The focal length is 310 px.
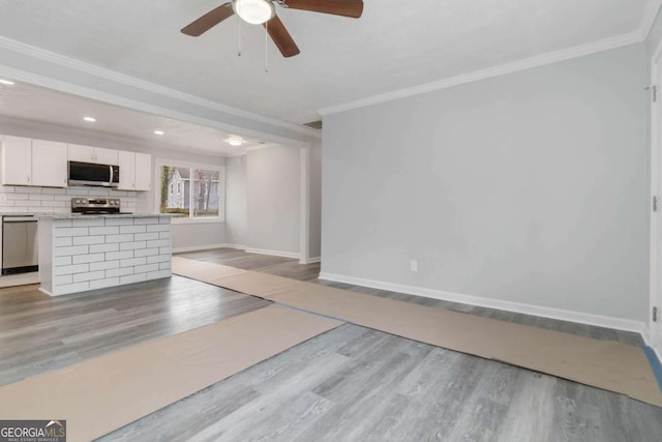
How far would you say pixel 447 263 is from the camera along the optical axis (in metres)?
3.61

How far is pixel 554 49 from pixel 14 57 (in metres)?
4.93

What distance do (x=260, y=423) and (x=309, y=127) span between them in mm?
5034

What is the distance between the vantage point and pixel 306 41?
9.02 feet

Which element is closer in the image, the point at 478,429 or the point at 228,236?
the point at 478,429

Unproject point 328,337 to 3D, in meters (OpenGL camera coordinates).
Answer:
(-0.02, -0.97, -2.55)

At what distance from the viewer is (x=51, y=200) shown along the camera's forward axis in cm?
555

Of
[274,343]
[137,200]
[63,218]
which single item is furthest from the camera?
[137,200]

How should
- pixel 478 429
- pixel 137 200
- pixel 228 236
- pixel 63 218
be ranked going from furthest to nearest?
pixel 228 236
pixel 137 200
pixel 63 218
pixel 478 429

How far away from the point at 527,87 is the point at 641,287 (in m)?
2.08

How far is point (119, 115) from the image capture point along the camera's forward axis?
4.77 m

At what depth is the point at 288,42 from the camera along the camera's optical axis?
2.23 metres

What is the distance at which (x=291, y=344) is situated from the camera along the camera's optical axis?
2.41 m

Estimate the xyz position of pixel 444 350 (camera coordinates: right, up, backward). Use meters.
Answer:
(0.85, -0.97, -2.32)

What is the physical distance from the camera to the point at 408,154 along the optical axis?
3885mm

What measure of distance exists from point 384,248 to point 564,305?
6.44ft

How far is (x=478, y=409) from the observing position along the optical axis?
5.37 feet

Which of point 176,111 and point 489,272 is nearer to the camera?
point 489,272

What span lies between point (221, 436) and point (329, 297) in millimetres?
2314

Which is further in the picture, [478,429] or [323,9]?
[323,9]

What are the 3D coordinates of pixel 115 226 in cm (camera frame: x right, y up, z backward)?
(-289, -7, -412)

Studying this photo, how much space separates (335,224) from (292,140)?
6.33 ft

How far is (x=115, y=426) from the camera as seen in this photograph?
57.5 inches
